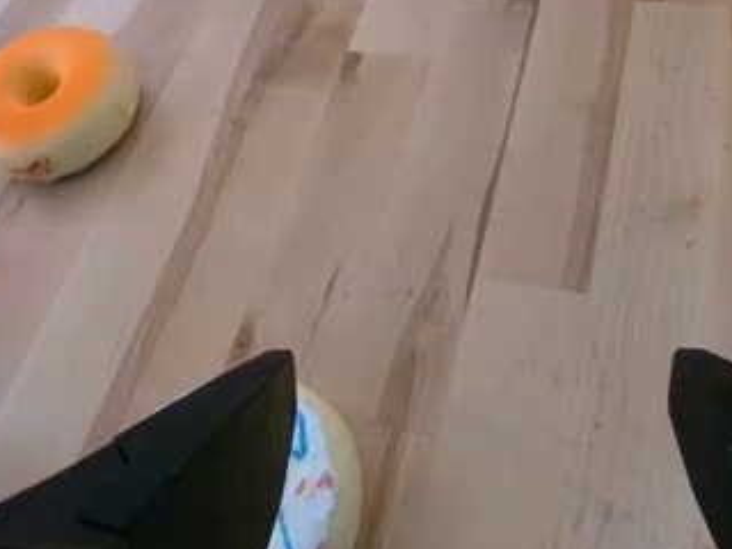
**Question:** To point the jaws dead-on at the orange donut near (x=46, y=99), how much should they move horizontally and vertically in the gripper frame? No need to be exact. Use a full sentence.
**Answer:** Move 7 inches left and 0 inches up to align with the orange donut near (x=46, y=99).

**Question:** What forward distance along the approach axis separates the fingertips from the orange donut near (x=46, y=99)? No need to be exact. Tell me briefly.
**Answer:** About 10 inches.

